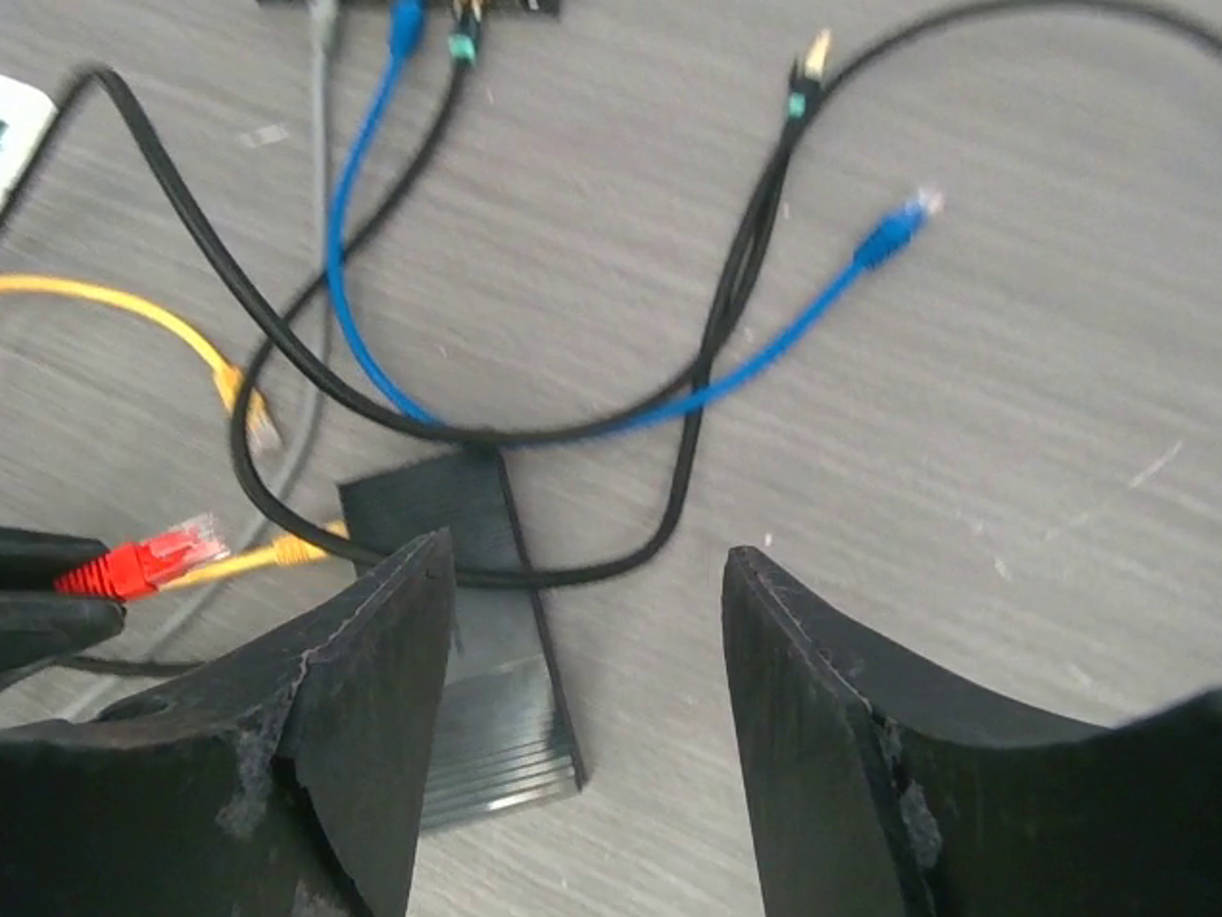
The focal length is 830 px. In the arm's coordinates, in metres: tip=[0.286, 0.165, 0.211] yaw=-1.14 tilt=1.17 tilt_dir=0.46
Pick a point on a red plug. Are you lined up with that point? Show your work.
Red plug: pixel (156, 558)
Going straight down, the gripper lands at: (621, 640)
Error right in the image ≈ -0.117 m
Error up in the image ≈ 0.012 m
Image right, in the arm's axes = (cos(yaw), sin(yaw)) = (cos(-1.14), sin(-1.14)) = (0.418, -0.909)
Image up, in the arm's axes = (-sin(yaw), cos(yaw)) = (0.909, 0.418)
Move = error right × image right + error up × image up = -0.117 × (0.418, -0.909) + 0.012 × (0.909, 0.418) = (-0.038, 0.111) m
Goal = tip + move = (0.286, 0.165) + (-0.038, 0.111) = (0.248, 0.276) m
Length of the move = √((-0.038)² + 0.111²) = 0.117 m
Lined up (within 0.02 m)? 0.117 ≥ 0.02, so no
